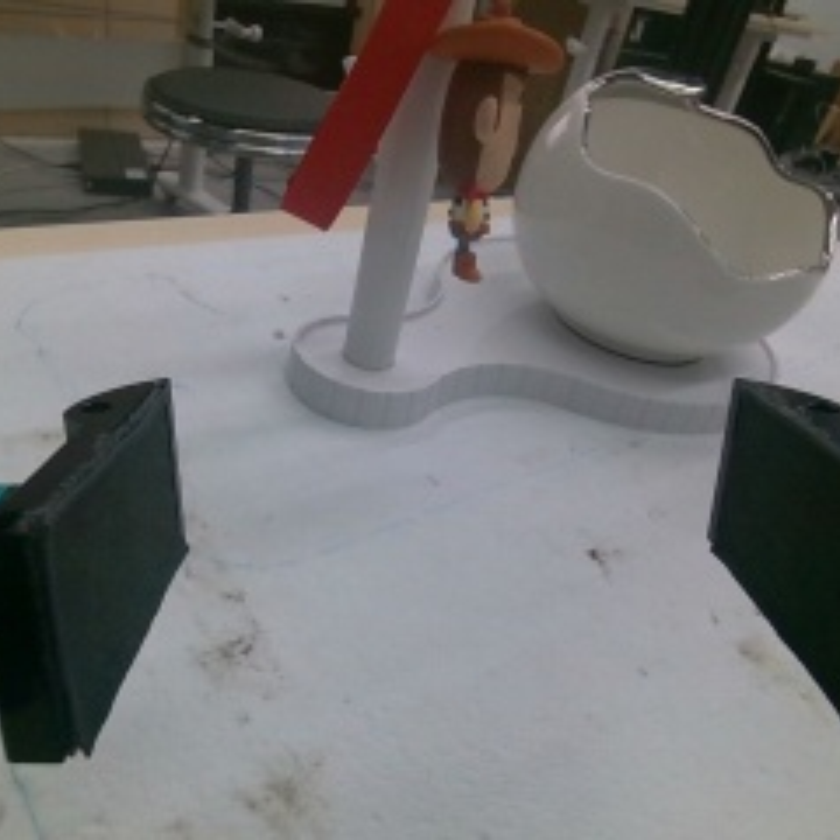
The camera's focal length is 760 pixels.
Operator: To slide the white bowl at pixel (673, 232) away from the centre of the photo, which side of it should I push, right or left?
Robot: Left
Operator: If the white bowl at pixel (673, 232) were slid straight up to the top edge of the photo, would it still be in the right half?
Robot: Yes
